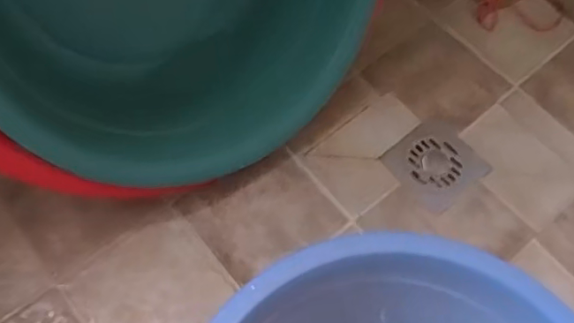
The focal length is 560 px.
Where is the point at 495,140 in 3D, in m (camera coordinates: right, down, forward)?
(0.261, -0.026, 0.706)

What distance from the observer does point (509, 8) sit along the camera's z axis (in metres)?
0.797

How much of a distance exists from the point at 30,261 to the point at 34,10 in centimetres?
27.4

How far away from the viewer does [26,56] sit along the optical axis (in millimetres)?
620

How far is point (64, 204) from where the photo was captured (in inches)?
25.30

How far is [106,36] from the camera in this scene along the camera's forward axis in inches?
26.37

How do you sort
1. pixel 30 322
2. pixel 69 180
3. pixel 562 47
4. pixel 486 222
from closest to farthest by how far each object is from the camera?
pixel 69 180 < pixel 30 322 < pixel 486 222 < pixel 562 47

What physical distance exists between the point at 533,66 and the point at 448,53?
4.54 inches

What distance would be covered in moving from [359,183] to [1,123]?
1.276 feet

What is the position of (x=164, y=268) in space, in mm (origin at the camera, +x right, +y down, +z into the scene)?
(-136, 119, 628)

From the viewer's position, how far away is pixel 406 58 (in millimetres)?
763

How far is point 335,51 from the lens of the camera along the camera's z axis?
658 mm

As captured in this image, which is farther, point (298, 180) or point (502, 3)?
point (502, 3)

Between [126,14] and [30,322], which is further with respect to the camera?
[126,14]

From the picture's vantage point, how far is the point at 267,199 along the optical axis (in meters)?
0.656

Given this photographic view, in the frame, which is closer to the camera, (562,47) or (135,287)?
(135,287)

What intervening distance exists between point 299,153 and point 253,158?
68 millimetres

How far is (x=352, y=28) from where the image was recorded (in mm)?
660

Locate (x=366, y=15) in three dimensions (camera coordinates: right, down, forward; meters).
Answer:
(0.093, -0.171, 0.660)

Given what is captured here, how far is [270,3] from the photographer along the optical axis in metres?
0.695

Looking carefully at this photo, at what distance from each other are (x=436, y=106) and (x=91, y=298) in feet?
1.562

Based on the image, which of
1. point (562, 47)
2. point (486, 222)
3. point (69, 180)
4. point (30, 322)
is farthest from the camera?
point (562, 47)

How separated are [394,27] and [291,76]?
208 millimetres
